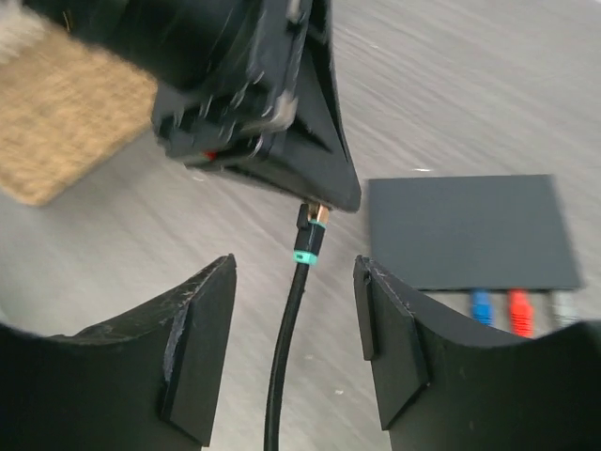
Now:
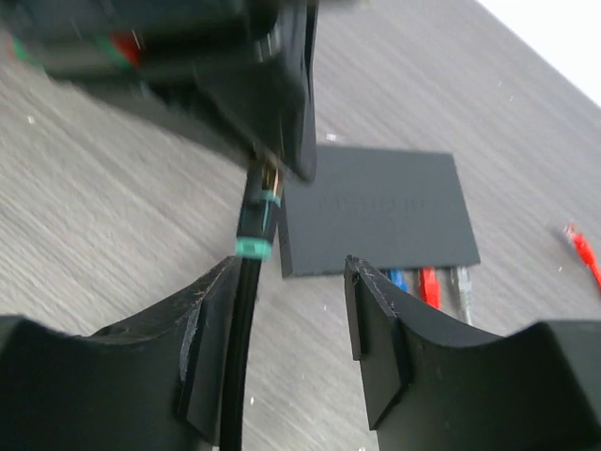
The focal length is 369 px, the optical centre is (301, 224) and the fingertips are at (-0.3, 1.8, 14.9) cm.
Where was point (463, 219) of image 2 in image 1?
[560, 240]
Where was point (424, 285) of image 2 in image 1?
[513, 306]
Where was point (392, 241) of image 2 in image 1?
[475, 263]
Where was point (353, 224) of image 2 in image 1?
[435, 246]
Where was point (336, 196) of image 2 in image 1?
[419, 222]
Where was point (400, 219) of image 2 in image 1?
[485, 242]
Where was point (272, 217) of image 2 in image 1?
[316, 236]
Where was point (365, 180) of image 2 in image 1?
[449, 207]
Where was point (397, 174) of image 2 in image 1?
[484, 199]
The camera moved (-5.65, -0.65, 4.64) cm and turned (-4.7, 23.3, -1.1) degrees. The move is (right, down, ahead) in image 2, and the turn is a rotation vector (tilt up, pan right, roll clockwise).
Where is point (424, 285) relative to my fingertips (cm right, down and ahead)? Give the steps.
Match in image 1: (513, 306)
Lens distortion: small
With the camera's turn undone = (513, 306) rotated by (4.7, -23.3, 1.1) degrees = (341, 268)
Shift in x = 341 − 424 = -83 px
Pixels from centre = 341 − 301 = 40 px
Depth = (focal length × move right − pixels from centre × move ahead) ÷ shift = (369 × (-5.65) − 40 × 4.64) ÷ (-83) = (-2084.85 − 185.6) ÷ (-83) = -2270.45 ÷ (-83) = 27.4 cm
Right of the camera = (x − centre x) × depth ÷ focal length = (424 − 301) × 27.4 ÷ 369 = 9.1 cm
Down from the camera = (y − centre y) × depth ÷ focal length = (285 − 224) × 27.4 ÷ 369 = 4.5 cm
Offset = (right, down, depth) − fingertips = (9.1, 4.5, 27.4) − (-0.3, 1.8, 14.9) = (9.4, 2.7, 12.5) cm
Between the fingers? no
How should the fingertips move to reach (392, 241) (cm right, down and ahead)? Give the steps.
Match in image 1: (475, 263)
Lens distortion: small
With the camera's turn undone = (475, 263) rotated by (4.7, -23.3, 1.1) degrees = (313, 232)
Shift in x = 313 − 392 = -79 px
Pixels from centre = 313 − 301 = 12 px
Depth = (focal length × move right − pixels from centre × move ahead) ÷ shift = (369 × (-5.65) − 12 × 4.64) ÷ (-79) = (-2084.85 − 55.68) ÷ (-79) = -2140.53 ÷ (-79) = 27.1 cm
Right of the camera = (x − centre x) × depth ÷ focal length = (392 − 301) × 27.1 ÷ 369 = 6.7 cm
Down from the camera = (y − centre y) × depth ÷ focal length = (241 − 224) × 27.1 ÷ 369 = 1.2 cm
Offset = (right, down, depth) − fingertips = (6.7, 1.2, 27.1) − (-0.3, 1.8, 14.9) = (7.0, -0.6, 12.2) cm
Between the fingers? no
